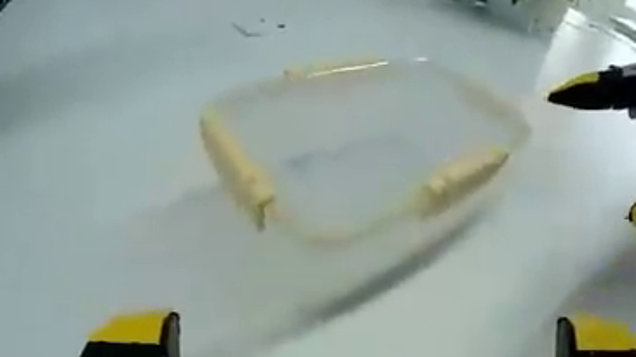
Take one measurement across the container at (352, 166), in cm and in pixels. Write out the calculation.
Actual span ≈ 13.2 cm
Edges: (322, 66), (416, 268)
Span in pixels = √((416 − 322)² + (268 − 66)²) = 223 px
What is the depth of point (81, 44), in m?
0.361
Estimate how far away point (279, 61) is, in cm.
39.4
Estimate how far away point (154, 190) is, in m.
0.210
